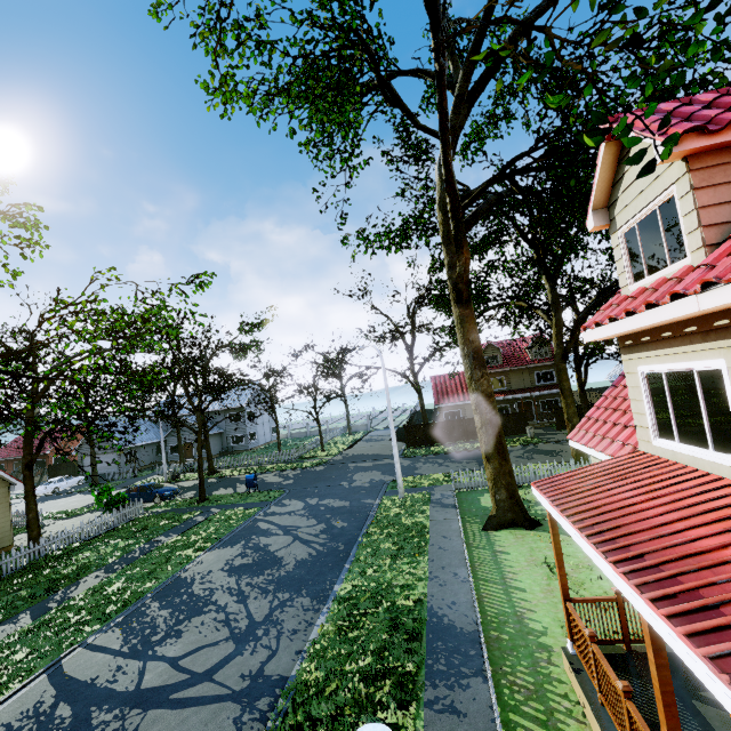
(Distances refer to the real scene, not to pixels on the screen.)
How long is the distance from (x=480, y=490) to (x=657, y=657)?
16.0 meters

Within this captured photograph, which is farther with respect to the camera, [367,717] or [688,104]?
[367,717]

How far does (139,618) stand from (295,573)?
4.78 meters

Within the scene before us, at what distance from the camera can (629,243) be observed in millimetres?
6297

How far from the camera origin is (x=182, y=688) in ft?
26.6

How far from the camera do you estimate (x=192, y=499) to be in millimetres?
25969

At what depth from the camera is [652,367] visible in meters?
6.09

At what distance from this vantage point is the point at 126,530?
20.2 metres

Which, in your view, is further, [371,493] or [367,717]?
[371,493]

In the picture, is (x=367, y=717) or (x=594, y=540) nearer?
(x=594, y=540)

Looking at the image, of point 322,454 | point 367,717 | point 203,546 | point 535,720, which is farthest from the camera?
point 322,454

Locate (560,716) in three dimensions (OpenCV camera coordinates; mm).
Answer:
(3228, 5822, 6059)

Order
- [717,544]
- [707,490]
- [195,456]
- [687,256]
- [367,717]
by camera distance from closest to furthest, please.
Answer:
1. [717,544]
2. [707,490]
3. [687,256]
4. [367,717]
5. [195,456]

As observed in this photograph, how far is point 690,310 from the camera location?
436cm

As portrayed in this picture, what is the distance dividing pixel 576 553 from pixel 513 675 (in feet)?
17.6

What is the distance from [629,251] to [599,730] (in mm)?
7515

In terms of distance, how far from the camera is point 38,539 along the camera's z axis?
18.0m

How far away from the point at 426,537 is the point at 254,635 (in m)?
6.85

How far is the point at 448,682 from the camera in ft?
23.4

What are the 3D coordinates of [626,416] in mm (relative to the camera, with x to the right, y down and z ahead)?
(6778, 1320, 9492)

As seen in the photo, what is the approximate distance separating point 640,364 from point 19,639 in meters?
17.6

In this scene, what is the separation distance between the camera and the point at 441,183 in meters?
15.8

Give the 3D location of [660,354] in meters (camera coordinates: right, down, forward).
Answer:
(4.71, -0.17, 5.83)
